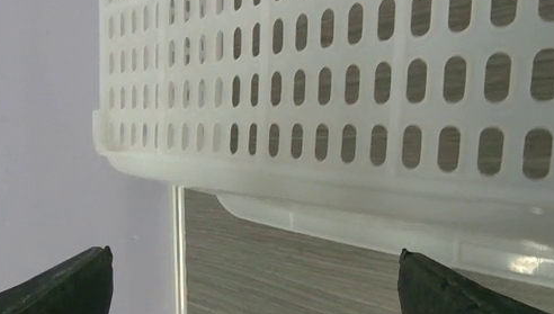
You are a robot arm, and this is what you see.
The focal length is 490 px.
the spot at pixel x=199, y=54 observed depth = 180 mm.
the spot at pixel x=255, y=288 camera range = 308 mm.
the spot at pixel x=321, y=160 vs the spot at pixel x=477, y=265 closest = The spot at pixel x=321, y=160.
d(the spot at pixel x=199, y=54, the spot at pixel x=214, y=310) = 216 mm.
